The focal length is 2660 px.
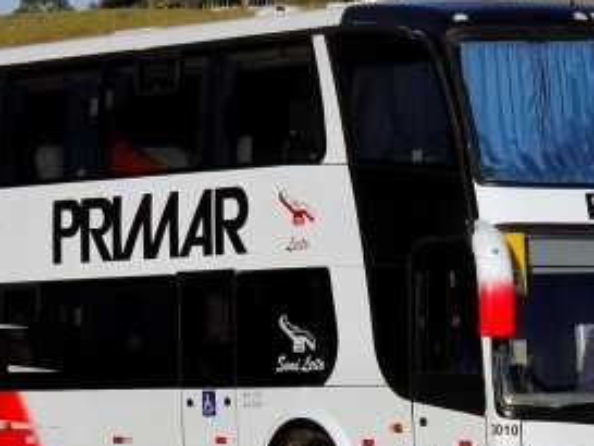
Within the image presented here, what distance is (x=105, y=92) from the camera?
71.1 feet

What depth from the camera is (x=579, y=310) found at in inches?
706

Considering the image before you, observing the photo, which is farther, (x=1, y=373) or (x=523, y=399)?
(x=1, y=373)

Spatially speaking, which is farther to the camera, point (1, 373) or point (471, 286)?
point (1, 373)

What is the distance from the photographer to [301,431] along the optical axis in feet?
64.7

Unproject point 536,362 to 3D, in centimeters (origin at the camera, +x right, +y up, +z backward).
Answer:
(160, -93, -1779)

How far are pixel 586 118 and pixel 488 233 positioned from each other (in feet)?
5.13

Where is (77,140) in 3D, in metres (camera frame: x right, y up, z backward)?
(-1.81, 0.68, -21.90)

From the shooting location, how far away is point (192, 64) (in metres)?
20.8

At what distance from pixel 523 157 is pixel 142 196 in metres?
3.96

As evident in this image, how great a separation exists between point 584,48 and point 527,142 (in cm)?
106

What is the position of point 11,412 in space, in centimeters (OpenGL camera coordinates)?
(-242, -160, -2254)

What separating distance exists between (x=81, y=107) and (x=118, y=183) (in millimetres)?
915

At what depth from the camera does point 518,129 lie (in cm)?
1832

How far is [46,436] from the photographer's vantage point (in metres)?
22.2

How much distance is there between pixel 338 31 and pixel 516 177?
211 centimetres

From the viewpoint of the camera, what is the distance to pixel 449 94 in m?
18.3

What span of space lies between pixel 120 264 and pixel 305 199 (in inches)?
93.6

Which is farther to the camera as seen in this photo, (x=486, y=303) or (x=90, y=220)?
(x=90, y=220)

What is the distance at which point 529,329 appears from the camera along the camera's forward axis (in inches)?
700

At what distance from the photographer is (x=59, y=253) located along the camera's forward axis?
21.9 m
